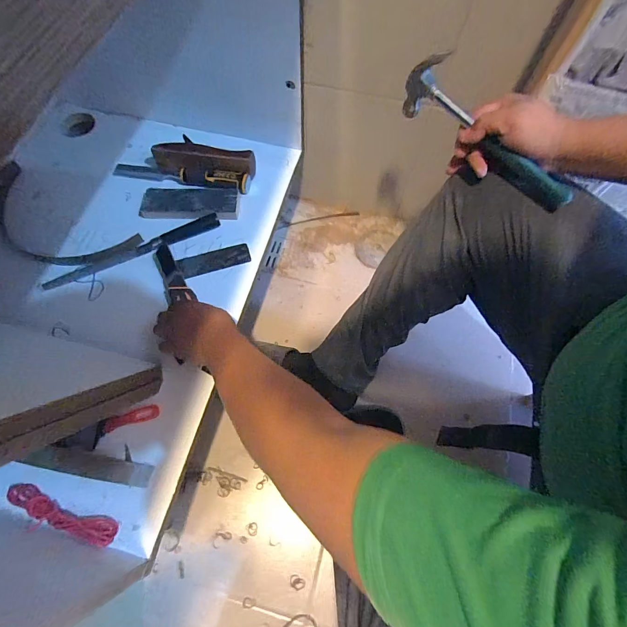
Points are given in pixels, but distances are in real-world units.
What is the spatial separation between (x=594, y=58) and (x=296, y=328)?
588 mm

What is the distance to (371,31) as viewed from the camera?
534mm

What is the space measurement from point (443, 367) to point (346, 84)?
0.58 m

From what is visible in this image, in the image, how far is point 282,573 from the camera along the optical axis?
0.56 metres

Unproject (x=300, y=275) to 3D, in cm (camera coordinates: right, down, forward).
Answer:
(-3.1, -8.9, 80.2)

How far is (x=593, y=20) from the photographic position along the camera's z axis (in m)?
0.36

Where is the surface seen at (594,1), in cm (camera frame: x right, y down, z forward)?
(27.9, -30.9, 35.4)

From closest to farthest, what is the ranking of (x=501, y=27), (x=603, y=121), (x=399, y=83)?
(x=603, y=121) → (x=501, y=27) → (x=399, y=83)

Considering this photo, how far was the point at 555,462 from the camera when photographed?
1.028ft

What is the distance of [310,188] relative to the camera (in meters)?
0.84

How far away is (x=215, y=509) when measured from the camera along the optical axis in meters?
0.59

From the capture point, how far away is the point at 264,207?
0.67 meters

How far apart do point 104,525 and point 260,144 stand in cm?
71.5

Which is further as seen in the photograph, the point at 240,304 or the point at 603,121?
the point at 240,304

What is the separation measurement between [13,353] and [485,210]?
2.350 feet

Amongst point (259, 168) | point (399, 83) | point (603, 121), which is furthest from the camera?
point (259, 168)

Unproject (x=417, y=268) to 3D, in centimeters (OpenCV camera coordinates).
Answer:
(16.1, -7.0, 53.7)

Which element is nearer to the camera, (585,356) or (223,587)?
(585,356)

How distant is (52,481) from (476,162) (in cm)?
72.5

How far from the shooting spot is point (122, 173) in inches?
27.55

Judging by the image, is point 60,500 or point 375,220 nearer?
point 60,500

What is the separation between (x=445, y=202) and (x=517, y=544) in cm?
46.2

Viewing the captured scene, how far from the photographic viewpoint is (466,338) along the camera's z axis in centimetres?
74.0
